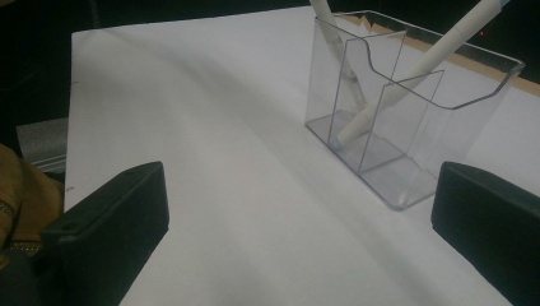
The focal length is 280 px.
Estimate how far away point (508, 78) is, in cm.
15.2
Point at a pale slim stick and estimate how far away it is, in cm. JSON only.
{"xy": [475, 18], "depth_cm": 16.3}
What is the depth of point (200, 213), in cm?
19.3
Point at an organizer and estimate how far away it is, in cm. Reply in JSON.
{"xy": [422, 130], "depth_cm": 15.8}
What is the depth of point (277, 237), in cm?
18.0
